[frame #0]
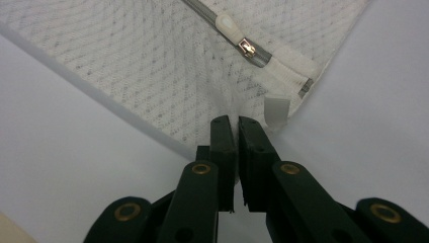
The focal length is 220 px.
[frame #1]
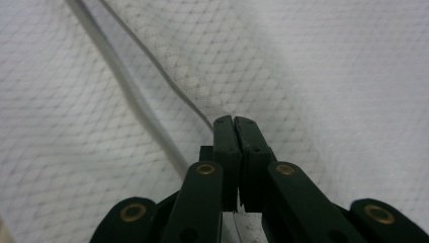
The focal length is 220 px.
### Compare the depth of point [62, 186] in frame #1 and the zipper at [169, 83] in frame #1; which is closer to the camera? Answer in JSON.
{"value": "point [62, 186] in frame #1"}

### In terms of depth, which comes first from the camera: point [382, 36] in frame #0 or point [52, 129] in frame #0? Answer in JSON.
{"value": "point [52, 129] in frame #0"}

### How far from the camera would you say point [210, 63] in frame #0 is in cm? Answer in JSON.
{"value_cm": 11.9}

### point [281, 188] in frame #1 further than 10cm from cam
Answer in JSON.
{"value": false}

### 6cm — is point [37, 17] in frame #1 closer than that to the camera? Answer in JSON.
{"value": false}

